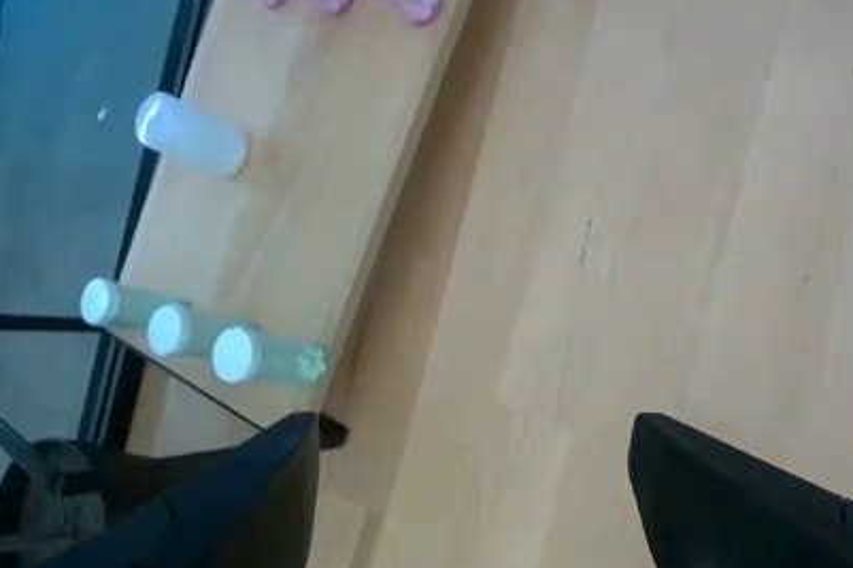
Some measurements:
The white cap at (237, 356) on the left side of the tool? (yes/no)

yes

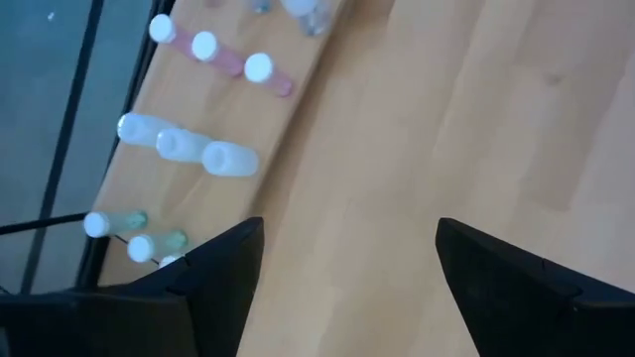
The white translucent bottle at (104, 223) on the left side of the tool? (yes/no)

yes

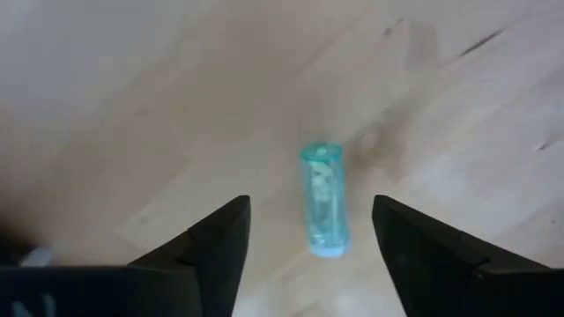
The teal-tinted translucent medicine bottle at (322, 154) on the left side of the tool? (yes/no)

no

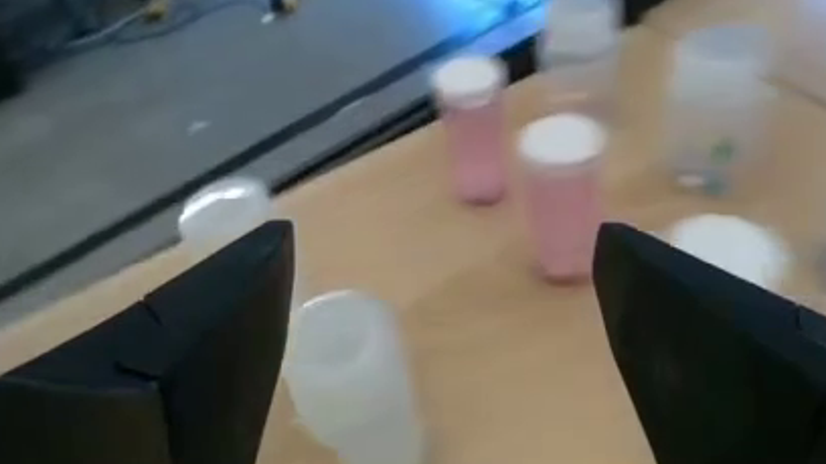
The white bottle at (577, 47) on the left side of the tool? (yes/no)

no

